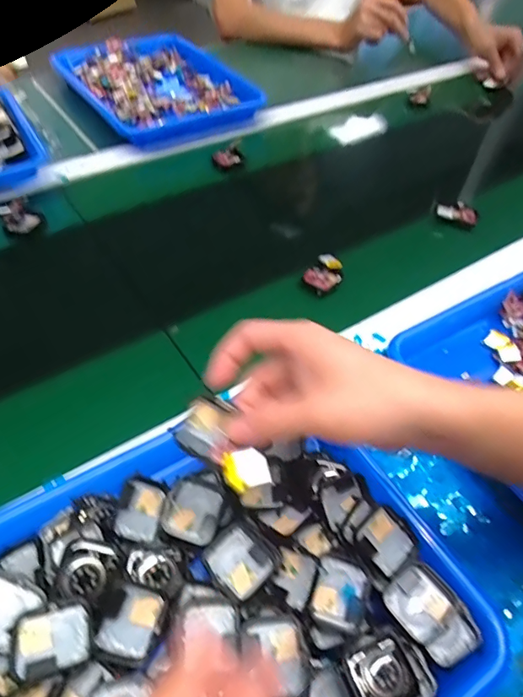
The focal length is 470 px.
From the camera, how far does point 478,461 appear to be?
0.963 ft

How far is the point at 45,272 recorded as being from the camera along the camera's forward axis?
704mm

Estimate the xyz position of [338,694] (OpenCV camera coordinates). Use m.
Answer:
(0.046, 0.205, 0.282)

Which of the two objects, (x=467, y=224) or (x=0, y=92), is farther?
(x=0, y=92)

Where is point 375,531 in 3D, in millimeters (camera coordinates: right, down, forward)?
(80, 128, 333)

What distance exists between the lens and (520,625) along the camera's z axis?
326 mm

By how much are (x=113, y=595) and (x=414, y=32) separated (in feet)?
3.40

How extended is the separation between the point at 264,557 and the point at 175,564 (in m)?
0.06

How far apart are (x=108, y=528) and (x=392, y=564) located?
194mm

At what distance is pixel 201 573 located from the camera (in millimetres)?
315

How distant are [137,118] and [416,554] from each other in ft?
2.17

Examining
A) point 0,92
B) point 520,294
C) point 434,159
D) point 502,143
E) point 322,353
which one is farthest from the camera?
point 434,159

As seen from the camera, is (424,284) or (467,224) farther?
(424,284)

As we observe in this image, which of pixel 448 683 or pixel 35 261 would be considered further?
pixel 35 261

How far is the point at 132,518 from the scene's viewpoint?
328mm

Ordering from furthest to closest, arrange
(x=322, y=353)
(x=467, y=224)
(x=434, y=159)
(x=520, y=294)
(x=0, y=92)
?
(x=434, y=159) > (x=0, y=92) > (x=467, y=224) > (x=520, y=294) > (x=322, y=353)

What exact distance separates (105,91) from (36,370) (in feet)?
1.48

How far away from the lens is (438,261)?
66.4 centimetres

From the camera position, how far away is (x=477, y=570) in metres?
0.35

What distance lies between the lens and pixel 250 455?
282 mm

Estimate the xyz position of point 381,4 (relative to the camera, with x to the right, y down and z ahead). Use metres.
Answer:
(0.214, -0.613, 0.846)

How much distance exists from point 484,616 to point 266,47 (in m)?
1.04

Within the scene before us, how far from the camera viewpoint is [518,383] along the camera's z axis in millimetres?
426
